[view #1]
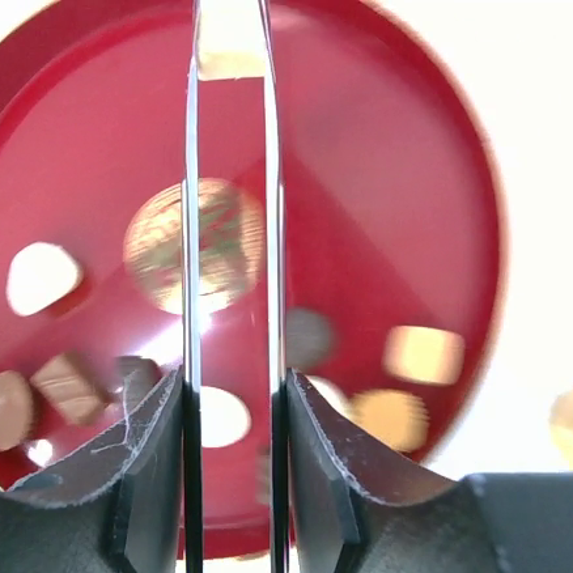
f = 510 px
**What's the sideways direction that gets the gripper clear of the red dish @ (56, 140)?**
right

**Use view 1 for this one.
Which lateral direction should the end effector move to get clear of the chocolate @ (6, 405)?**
right

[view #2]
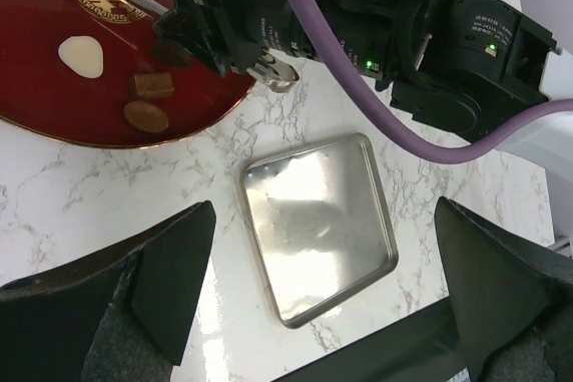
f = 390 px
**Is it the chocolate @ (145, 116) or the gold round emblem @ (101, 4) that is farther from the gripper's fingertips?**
gold round emblem

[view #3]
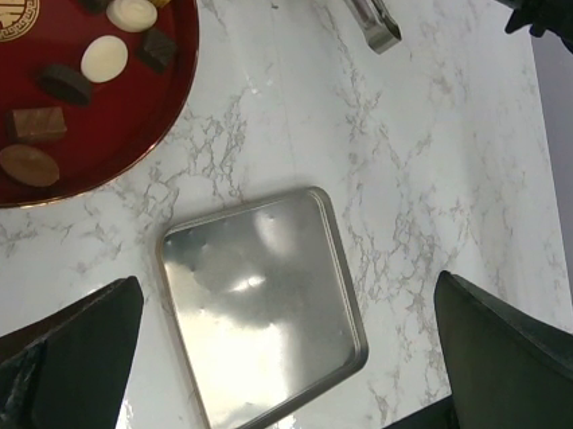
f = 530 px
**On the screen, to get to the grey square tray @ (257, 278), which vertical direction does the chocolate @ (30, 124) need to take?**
down

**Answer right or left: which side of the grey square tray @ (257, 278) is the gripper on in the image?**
right

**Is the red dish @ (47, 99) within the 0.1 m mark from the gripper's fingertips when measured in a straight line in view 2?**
no

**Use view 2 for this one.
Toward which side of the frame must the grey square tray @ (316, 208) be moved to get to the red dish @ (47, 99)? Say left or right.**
left

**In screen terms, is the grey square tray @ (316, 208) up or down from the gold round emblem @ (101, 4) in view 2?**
down

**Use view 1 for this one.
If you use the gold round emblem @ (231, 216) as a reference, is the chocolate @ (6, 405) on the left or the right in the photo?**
left

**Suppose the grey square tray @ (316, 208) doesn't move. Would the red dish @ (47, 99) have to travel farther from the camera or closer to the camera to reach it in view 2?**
farther

